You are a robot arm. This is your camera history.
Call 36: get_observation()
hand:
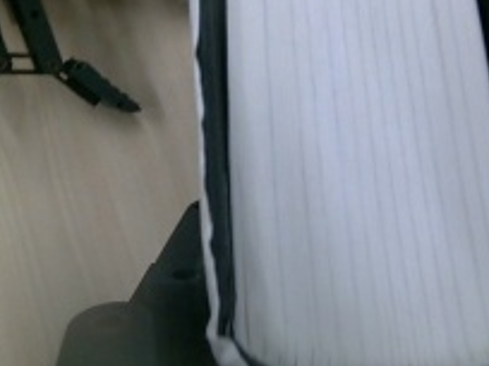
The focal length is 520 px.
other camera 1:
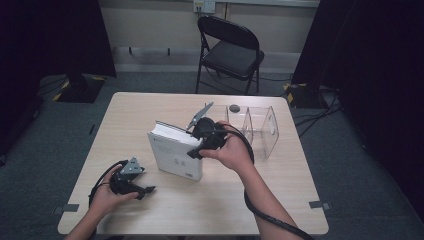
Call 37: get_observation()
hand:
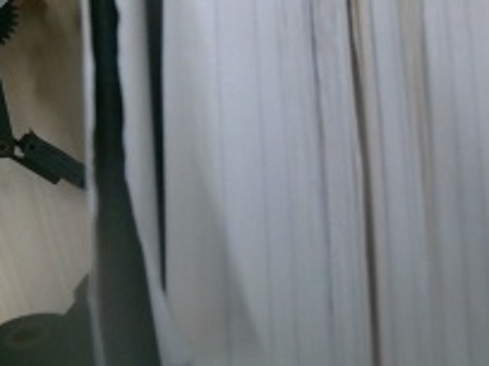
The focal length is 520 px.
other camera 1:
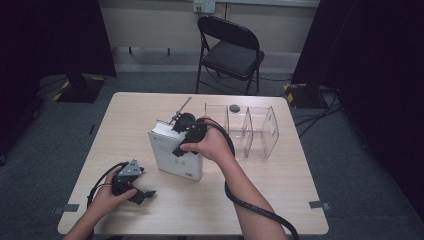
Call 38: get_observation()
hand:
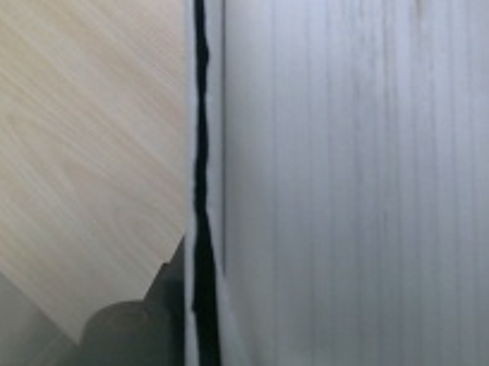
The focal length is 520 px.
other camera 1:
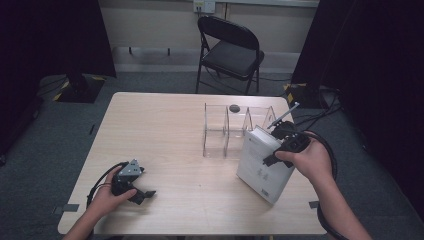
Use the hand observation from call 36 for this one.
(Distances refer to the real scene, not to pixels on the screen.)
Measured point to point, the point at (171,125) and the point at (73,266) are nine centimetres apart.
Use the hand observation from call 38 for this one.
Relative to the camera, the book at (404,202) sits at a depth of six centimetres.
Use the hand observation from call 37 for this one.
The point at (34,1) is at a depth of thirty centimetres.
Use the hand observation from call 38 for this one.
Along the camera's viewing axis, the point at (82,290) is thirty centimetres out.
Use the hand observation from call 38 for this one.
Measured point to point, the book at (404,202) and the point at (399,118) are one centimetre apart.
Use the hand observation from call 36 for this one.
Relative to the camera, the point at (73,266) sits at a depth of twenty-seven centimetres.
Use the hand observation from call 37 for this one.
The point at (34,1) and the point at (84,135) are eight centimetres apart.
